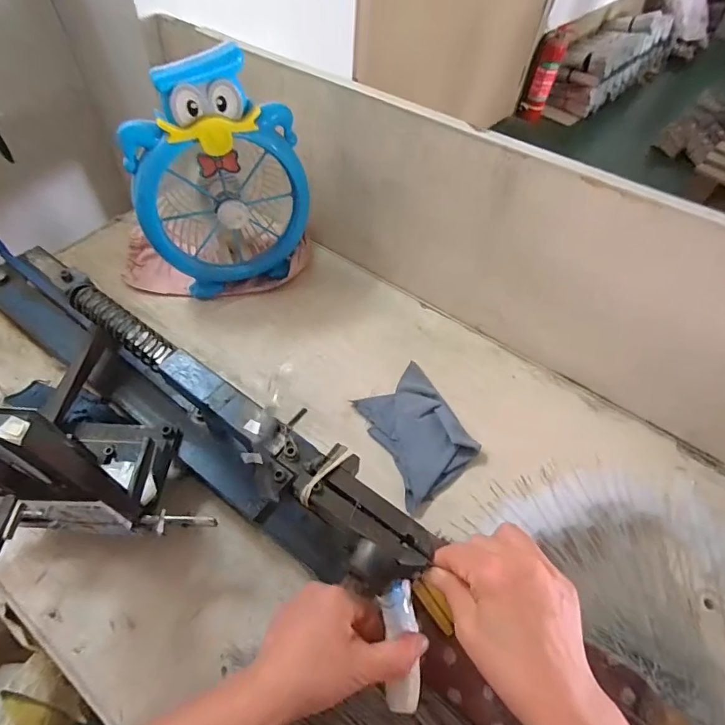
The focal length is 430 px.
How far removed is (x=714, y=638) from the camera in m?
0.44

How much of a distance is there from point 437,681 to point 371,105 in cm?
61.9

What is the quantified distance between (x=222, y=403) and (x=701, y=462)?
597 millimetres

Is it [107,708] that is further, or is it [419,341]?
[419,341]

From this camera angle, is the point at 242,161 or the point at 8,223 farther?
the point at 8,223

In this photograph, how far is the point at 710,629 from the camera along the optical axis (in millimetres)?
447

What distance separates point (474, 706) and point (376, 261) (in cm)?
56.5

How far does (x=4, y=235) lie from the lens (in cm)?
90.6

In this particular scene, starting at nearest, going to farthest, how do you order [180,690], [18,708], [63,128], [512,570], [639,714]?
[512,570] < [639,714] < [180,690] < [18,708] < [63,128]

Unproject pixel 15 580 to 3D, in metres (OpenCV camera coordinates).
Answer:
(-0.365, 0.229, 0.451)

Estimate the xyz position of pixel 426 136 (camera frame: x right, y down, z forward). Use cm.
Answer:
(7.9, -27.8, 52.7)

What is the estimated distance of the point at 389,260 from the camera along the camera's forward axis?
0.68 meters

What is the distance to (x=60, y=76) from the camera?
2.678 feet

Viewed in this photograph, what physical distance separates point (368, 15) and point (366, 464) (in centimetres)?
141.1

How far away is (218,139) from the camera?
506mm

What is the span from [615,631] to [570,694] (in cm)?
25.9

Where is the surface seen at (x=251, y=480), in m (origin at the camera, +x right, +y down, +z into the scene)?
(-0.115, 0.123, 0.447)

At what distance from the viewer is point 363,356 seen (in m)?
0.63

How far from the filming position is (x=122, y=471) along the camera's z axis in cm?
41.4

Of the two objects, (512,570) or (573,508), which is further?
(573,508)

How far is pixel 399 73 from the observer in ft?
6.69

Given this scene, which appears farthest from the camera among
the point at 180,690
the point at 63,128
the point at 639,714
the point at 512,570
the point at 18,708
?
the point at 63,128

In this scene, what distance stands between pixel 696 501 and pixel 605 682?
261mm
